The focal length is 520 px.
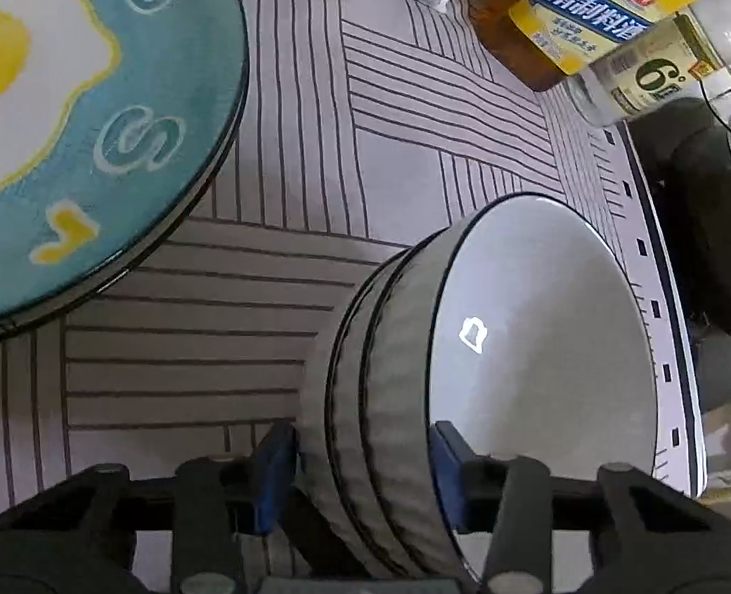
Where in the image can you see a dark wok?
(725, 216)

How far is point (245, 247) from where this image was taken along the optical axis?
19.7cm

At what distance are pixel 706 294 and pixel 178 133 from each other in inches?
21.74

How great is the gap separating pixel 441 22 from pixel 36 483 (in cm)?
35.6

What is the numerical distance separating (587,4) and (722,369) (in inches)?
27.13

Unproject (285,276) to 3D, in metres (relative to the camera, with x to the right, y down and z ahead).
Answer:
(-0.031, -0.008, 0.203)

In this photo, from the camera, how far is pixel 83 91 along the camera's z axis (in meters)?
0.153

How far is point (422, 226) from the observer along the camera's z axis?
0.845 feet

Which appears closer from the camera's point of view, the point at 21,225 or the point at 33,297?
the point at 33,297

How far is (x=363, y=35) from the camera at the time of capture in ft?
0.911

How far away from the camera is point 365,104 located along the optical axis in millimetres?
259

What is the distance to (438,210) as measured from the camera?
26.9 centimetres

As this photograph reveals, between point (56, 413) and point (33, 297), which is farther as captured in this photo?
point (56, 413)

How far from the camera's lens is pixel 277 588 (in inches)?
2.33

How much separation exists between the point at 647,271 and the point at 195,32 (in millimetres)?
414

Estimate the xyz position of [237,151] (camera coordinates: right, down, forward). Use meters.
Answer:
(-0.053, -0.061, 0.207)

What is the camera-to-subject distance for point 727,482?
96.7 cm

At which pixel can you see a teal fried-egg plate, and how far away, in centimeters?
(0, 88), 13.5 centimeters

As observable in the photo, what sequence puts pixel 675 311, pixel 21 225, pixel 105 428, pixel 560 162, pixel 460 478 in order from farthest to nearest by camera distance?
pixel 675 311, pixel 560 162, pixel 105 428, pixel 21 225, pixel 460 478
